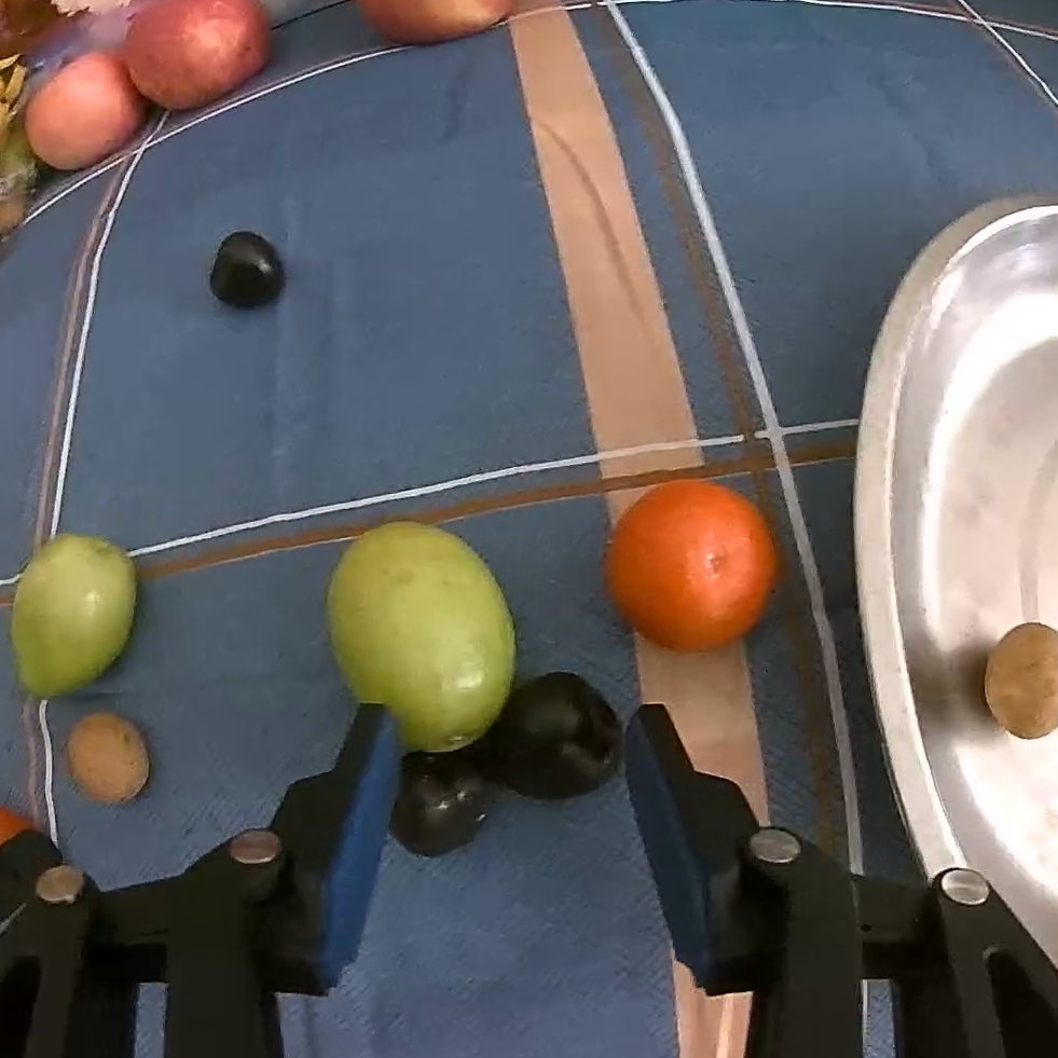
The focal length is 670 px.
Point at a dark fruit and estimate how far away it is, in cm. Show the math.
Pixel: (553, 743)
Endpoints: (516, 792), (596, 690)
Apparent size = sqrt((596 - 516)^2 + (792 - 690)^2) = 130 px
Actual size: about 2.8 cm
Depth = focal length * actual size / apparent size = 670 * 2.8 / 130 = 14.4 cm
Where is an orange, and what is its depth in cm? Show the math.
Pixel: (691, 563)
Endpoints: (652, 641), (729, 489)
Apparent size = sqrt((729 - 652)^2 + (641 - 489)^2) = 170 px
Actual size: about 3.5 cm
Depth = focal length * actual size / apparent size = 670 * 3.5 / 170 = 13.8 cm
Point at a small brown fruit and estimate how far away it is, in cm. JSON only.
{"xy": [1027, 685], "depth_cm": 11.1}
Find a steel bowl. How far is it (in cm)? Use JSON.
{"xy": [1015, 451], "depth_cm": 14.0}
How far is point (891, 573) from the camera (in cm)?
11.3
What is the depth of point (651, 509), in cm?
13.4
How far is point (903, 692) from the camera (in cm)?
10.6
